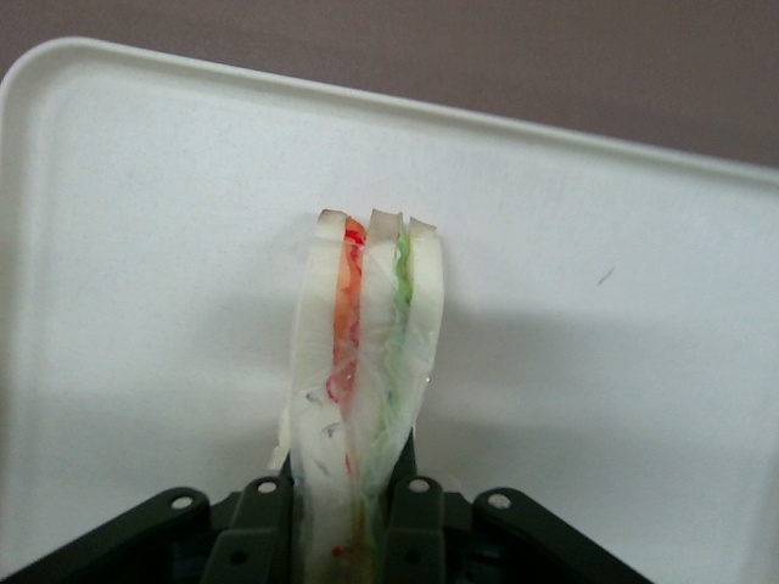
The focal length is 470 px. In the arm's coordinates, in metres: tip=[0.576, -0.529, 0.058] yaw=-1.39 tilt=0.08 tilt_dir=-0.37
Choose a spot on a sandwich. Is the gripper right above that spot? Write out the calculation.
Sandwich: at (364, 364)
Where the gripper would land: (357, 449)
Offset right in the image ≈ 0.003 m
Offset up in the image ≈ 0.036 m
Image right, in the arm's axes = (cos(yaw), sin(yaw)) = (cos(-1.39), sin(-1.39)) = (0.180, -0.984)
Image up, in the arm's axes = (-sin(yaw), cos(yaw)) = (0.984, 0.180)
Move = offset right × image right + offset up × image up = 0.003 × (0.180, -0.984) + 0.036 × (0.984, 0.180) = (0.036, 0.004) m
New position = tip + move = (0.576, -0.529) + (0.036, 0.004) = (0.612, -0.525) m
Length of the move = √(0.036² + 0.004²) = 0.036 m
Lined up (within 0.02 m)? 0.036 ≥ 0.02, so no
